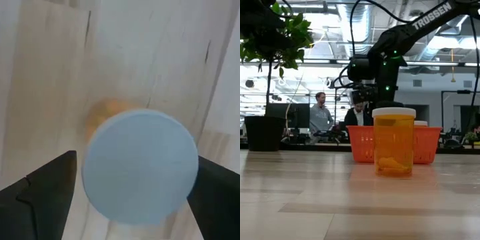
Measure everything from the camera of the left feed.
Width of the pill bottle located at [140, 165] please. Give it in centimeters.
Approximately 4.4 cm
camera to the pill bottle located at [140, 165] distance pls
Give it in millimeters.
Approximately 80 mm
